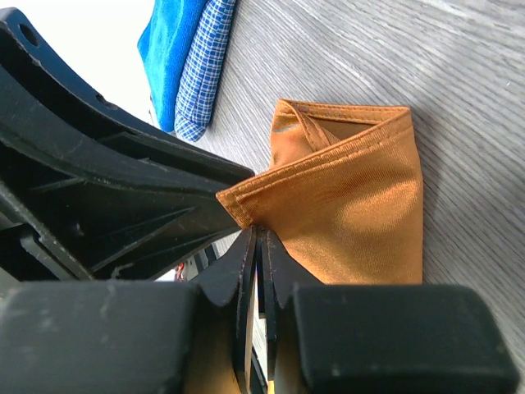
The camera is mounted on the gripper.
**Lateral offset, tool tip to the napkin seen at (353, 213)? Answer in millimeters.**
It's 38 millimeters to the right.

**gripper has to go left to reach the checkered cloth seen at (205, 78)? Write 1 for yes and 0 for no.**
1

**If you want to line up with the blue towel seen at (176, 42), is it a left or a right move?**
The answer is left.

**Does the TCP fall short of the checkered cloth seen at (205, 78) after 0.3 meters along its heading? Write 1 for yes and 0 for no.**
0

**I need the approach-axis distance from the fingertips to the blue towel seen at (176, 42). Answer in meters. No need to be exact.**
0.20 meters forward.

